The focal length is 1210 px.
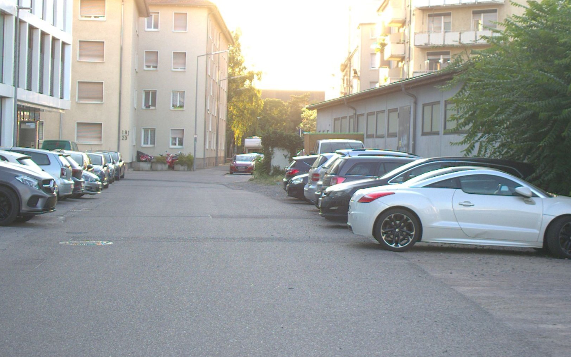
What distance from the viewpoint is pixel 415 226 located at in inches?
736

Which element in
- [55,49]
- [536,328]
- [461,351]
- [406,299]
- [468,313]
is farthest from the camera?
[55,49]

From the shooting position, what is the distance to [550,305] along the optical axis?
12187 mm

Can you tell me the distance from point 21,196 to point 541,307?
43.7 feet

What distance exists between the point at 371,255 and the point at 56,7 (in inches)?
1718

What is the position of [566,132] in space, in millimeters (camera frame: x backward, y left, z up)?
(-21393, -4949, 808)

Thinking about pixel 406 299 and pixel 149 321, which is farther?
pixel 406 299

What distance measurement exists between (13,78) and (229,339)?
42.4m

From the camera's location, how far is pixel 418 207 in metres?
18.8

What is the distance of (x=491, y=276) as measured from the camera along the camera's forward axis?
14893mm

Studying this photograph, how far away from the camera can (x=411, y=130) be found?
43.0 meters

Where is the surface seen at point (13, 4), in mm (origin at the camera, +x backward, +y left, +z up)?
(-48234, 10838, 6880)

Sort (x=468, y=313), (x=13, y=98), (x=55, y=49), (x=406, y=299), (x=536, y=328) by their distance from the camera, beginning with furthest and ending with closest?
1. (x=55, y=49)
2. (x=13, y=98)
3. (x=406, y=299)
4. (x=468, y=313)
5. (x=536, y=328)

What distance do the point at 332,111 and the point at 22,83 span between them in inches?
731

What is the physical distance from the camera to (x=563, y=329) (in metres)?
10.4

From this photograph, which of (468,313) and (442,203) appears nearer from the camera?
(468,313)

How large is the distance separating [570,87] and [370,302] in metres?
10.4

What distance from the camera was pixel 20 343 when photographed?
931 centimetres

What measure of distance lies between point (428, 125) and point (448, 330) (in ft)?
99.6

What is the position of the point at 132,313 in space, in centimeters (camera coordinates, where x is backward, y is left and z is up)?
(-1110, 140, -122)

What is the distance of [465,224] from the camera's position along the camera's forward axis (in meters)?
18.6

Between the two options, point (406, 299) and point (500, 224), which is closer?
point (406, 299)

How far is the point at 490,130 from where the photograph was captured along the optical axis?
27.6 metres
